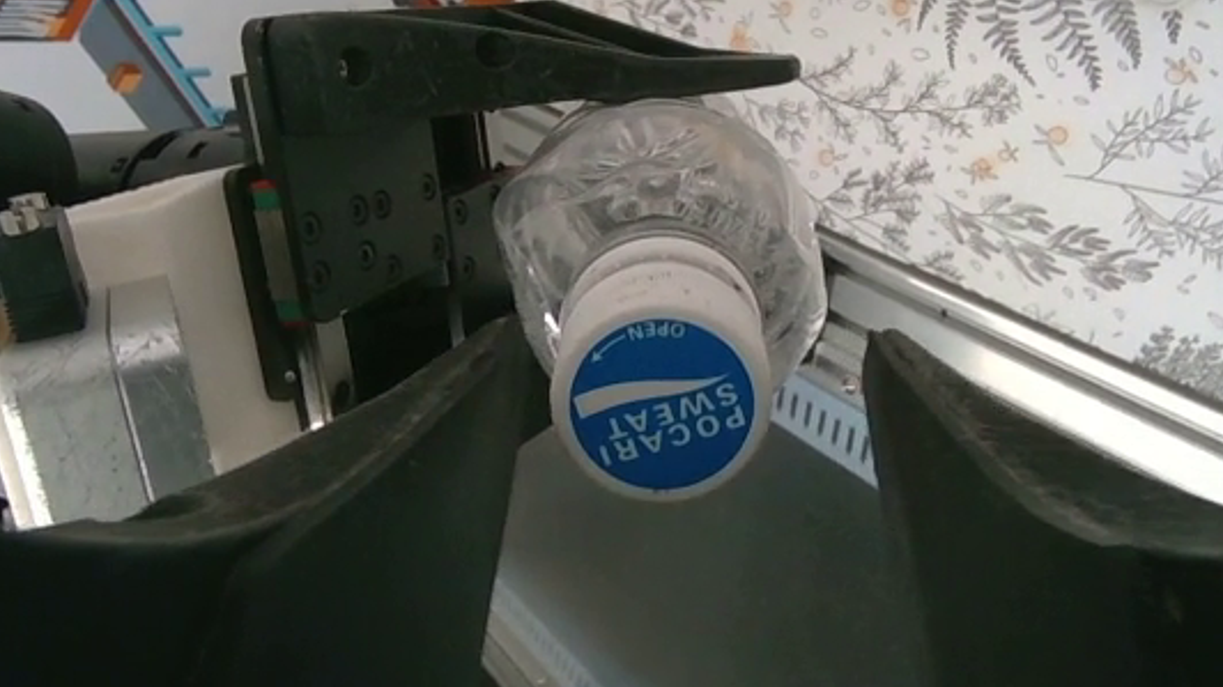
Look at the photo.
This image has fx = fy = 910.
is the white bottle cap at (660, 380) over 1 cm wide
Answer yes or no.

Yes

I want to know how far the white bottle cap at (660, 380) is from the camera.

11.6 cm

